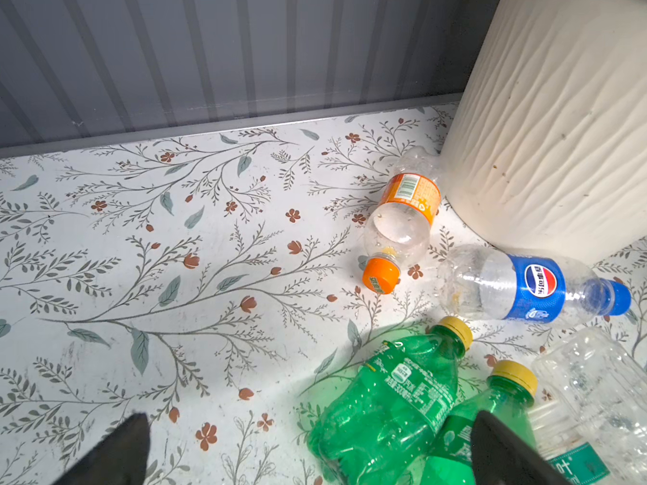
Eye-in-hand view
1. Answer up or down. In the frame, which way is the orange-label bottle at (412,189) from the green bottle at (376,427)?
up
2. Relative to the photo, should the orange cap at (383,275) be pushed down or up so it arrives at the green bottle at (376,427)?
down
